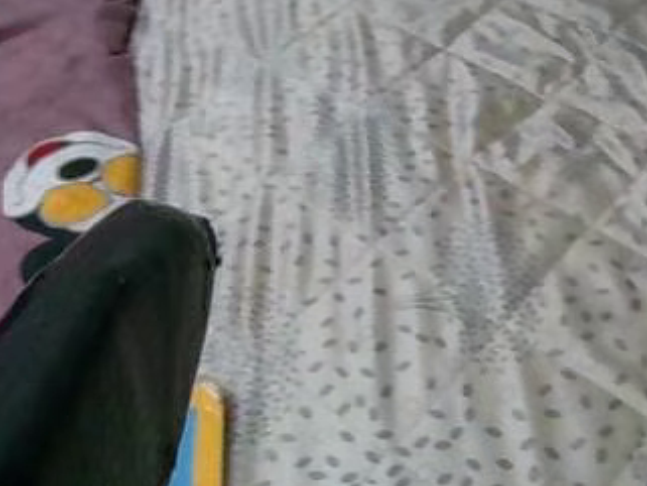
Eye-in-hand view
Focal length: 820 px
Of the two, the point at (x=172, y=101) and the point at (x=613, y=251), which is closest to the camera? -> point at (x=613, y=251)
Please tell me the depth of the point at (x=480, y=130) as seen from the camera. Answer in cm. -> 56.1
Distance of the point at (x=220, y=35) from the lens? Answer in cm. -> 65.2
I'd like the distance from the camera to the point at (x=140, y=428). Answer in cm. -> 8.2
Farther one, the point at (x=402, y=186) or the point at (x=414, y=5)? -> point at (x=414, y=5)
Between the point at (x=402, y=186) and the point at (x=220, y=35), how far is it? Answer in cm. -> 21.9
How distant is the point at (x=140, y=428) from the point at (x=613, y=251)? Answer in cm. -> 44.6
